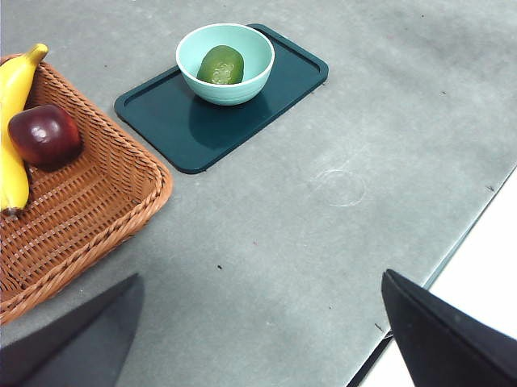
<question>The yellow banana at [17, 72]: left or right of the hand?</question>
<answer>That's left.</answer>
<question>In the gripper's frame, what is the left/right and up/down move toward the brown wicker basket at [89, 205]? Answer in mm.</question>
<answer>It's 187 mm left and 77 mm down.</answer>
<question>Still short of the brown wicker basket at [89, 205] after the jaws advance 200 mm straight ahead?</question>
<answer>Yes.</answer>
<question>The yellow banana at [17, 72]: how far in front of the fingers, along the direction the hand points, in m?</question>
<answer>About 0.322 m.</answer>
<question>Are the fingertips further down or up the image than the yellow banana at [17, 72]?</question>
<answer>In the image, the fingertips appear further down.</answer>
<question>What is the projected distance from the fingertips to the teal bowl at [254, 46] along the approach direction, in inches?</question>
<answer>16.3 in along the approach axis.</answer>
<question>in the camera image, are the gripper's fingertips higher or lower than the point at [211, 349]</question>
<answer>In the camera image, the gripper's fingertips appear higher than the point at [211, 349].</answer>
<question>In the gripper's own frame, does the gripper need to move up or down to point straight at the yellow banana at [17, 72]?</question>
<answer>Move up.</answer>
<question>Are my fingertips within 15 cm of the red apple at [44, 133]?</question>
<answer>No.</answer>
